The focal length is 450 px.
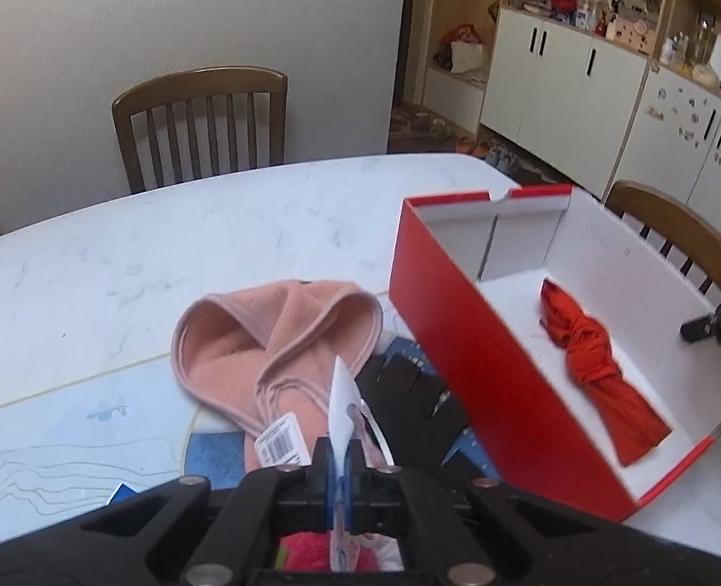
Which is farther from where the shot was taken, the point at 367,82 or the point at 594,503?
the point at 367,82

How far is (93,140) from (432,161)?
879mm

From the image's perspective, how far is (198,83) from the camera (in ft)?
3.13

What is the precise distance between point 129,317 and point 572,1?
2682 mm

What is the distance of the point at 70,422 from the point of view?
0.913 ft

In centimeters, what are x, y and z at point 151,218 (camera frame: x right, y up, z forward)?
(-24.8, 9.5, 48.8)

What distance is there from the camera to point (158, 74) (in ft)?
3.13

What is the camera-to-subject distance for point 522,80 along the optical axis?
2141mm

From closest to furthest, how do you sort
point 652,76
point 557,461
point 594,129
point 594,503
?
1. point 594,503
2. point 557,461
3. point 652,76
4. point 594,129

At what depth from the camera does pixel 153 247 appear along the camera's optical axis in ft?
1.46

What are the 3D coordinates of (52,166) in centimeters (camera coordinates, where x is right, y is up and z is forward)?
(-80.1, 36.4, 93.6)

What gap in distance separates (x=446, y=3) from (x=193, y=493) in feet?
10.56

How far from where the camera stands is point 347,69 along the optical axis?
120.5 centimetres

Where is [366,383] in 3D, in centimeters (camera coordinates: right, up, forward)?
(0.4, -6.5, 31.7)

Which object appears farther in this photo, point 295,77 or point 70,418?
point 295,77

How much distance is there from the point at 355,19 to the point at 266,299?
112.5 cm

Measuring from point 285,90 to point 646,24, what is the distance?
181.1 cm

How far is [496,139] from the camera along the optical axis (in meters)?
2.56

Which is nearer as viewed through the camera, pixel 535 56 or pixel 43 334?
pixel 43 334

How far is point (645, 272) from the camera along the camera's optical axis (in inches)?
13.91

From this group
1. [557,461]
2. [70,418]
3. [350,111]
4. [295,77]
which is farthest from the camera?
[350,111]

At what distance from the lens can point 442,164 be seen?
656 mm

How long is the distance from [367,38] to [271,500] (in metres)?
1.35
